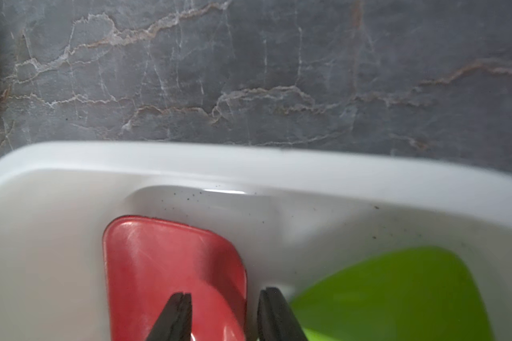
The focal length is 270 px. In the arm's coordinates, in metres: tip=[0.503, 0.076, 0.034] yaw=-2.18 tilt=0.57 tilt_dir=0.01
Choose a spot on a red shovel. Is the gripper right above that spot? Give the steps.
Red shovel: pixel (165, 258)
Where the gripper would land: (236, 297)
Gap right in the picture ≈ -0.029 m
Gap up in the picture ≈ 0.013 m
Picture right, in the arm's axes = (cos(yaw), sin(yaw)) = (cos(-2.18), sin(-2.18)) = (-0.572, -0.820)
Picture up, in the arm's axes = (-sin(yaw), cos(yaw)) = (0.820, -0.572)
Move = gap right × picture right + gap up × picture up = -0.029 × (-0.572, -0.820) + 0.013 × (0.820, -0.572) = (0.027, 0.016) m
New position = tip + move = (0.503, 0.076) + (0.027, 0.016) = (0.530, 0.092) m
Distance to move = √(0.027² + 0.016²) = 0.031 m
Lined up (within 0.02 m)? 0.031 ≥ 0.02, so no
